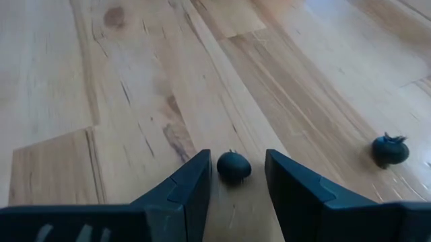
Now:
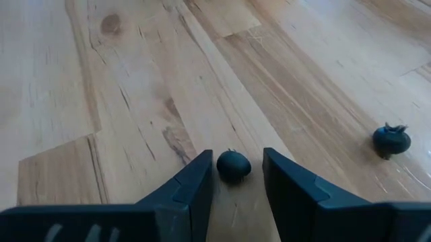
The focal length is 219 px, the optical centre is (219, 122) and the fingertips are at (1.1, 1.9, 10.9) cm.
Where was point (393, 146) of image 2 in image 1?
[392, 156]
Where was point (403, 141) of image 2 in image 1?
[401, 152]
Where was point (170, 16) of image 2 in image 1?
[175, 12]
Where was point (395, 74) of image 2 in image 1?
[395, 85]
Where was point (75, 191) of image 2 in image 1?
[71, 184]
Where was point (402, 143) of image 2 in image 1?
[400, 154]
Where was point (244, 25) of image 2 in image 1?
[249, 27]
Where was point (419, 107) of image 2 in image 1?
[418, 119]
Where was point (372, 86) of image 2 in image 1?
[373, 95]
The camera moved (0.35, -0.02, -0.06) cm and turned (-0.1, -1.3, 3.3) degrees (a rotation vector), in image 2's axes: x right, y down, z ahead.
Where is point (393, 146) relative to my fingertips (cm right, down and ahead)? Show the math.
In image 1: (392, 156)
Lens distortion: small
Corrected for the turn = (392, 156) rotated by (0.1, 1.3, -3.3) degrees = (402, 146)
Shift in x = 402 − 393 = 9 px, too small to triangulate
Estimated depth ≈ 10.4 cm
Right of the camera = (x − centre x) × depth / focal length = (393 − 219) × 10.4 / 219 = 8.3 cm
Down from the camera = (y − centre y) × depth / focal length = (146 − 122) × 10.4 / 219 = 1.1 cm
From the fingertips = (right, down, depth) − fingertips = (8.3, 1.1, 10.4) − (1.1, 1.9, 10.9) = (7.2, -0.8, -0.5) cm
Between the fingers? no
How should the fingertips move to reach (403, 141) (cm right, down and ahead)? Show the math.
In image 1: (401, 152)
Lens distortion: small
Corrected for the turn = (401, 152) rotated by (0.1, 1.3, -3.3) degrees = (411, 141)
Shift in x = 411 − 403 = 8 px, too small to triangulate
Estimated depth ≈ 10.3 cm
Right of the camera = (x − centre x) × depth / focal length = (403 − 219) × 10.3 / 219 = 8.7 cm
Down from the camera = (y − centre y) × depth / focal length = (141 − 122) × 10.3 / 219 = 0.9 cm
From the fingertips = (right, down, depth) − fingertips = (8.7, 0.9, 10.3) − (1.1, 1.9, 10.9) = (7.6, -1.0, -0.6) cm
Between the fingers? no
